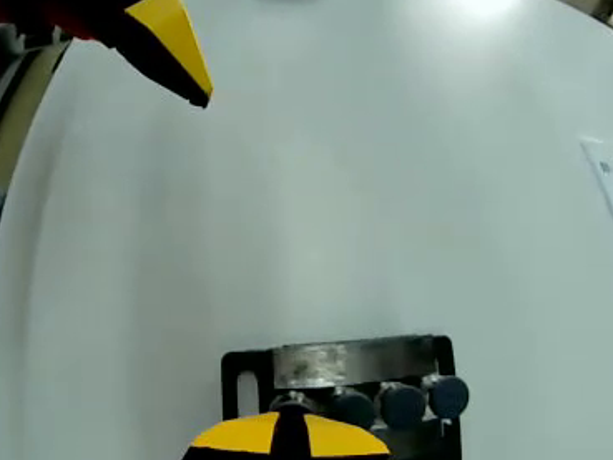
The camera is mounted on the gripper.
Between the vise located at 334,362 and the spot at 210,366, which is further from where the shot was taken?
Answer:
The spot at 210,366.
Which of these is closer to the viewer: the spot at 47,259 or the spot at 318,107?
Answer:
The spot at 47,259.
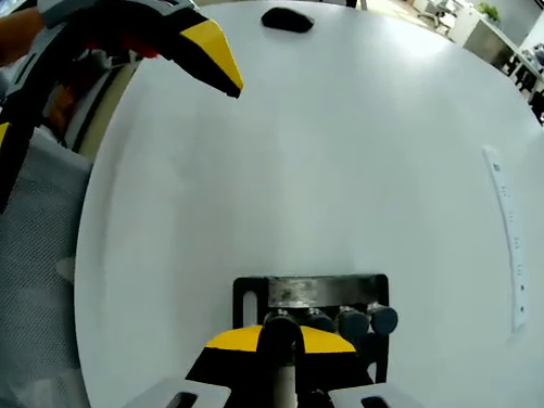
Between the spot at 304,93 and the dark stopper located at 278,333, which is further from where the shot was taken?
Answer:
The spot at 304,93.
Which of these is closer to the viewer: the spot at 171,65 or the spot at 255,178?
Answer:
The spot at 255,178.
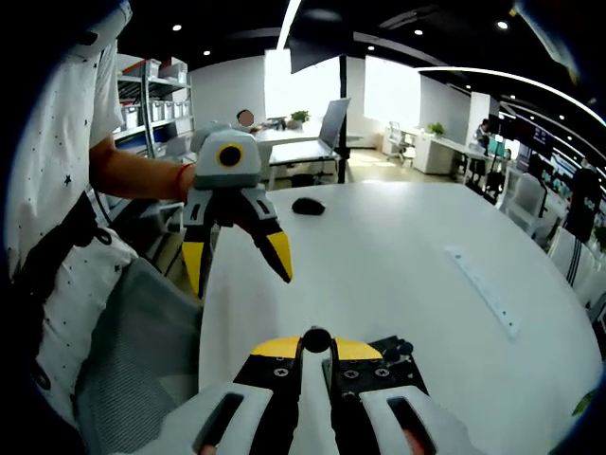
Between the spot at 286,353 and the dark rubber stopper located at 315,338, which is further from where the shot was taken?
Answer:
The dark rubber stopper located at 315,338.
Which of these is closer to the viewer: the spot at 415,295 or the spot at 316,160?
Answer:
The spot at 415,295.
